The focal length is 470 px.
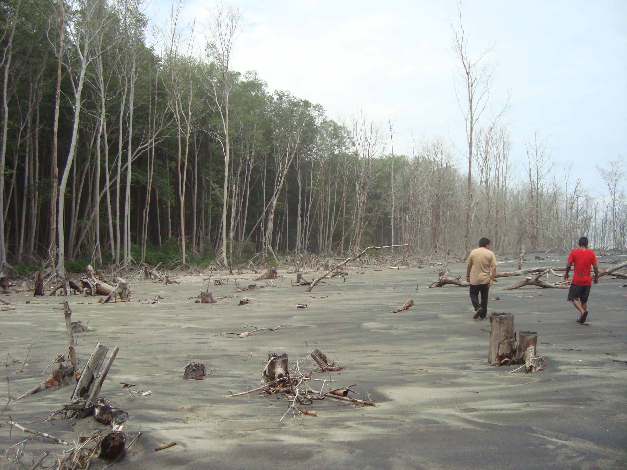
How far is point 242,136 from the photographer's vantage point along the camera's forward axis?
100 ft

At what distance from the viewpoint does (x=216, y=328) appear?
24.4 ft

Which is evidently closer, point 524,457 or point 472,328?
point 524,457

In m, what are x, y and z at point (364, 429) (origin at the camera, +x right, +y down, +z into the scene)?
(0.34, 1.31, 3.17)

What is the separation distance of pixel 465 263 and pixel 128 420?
88.5 feet

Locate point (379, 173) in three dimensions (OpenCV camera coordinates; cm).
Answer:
(557, -523, 3988)

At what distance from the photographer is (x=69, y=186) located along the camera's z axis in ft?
78.1

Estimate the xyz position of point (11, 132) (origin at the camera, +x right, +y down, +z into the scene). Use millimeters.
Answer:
(-12629, -4301, 19703)

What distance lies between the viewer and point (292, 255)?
32656 mm

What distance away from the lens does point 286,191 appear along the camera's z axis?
127 feet

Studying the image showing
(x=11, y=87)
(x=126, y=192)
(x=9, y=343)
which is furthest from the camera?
(x=126, y=192)

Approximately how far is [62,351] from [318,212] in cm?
4057

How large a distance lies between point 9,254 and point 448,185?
1316 inches

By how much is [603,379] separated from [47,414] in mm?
4653

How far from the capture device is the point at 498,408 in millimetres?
3635

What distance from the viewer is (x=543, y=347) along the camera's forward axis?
19.0ft

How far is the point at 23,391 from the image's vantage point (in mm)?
3963

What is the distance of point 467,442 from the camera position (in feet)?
9.76

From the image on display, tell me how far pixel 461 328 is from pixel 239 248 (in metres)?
23.8

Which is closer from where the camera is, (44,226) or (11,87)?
(11,87)

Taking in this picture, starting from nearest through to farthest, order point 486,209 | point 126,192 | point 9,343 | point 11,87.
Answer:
1. point 9,343
2. point 11,87
3. point 126,192
4. point 486,209

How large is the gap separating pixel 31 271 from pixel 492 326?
17.9 metres

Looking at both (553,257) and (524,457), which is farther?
(553,257)
